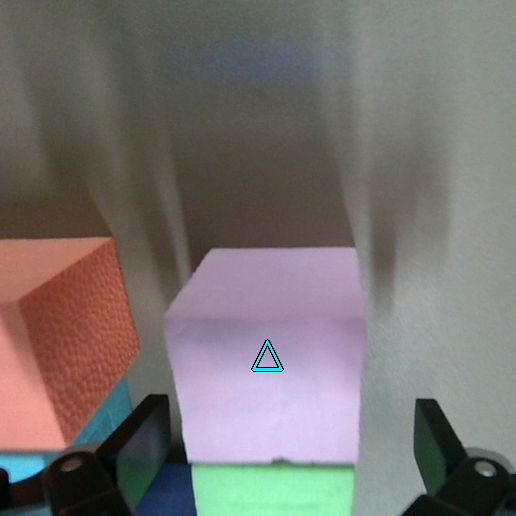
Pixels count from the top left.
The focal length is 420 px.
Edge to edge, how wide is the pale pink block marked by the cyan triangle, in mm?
58
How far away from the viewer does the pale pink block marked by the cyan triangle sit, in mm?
125
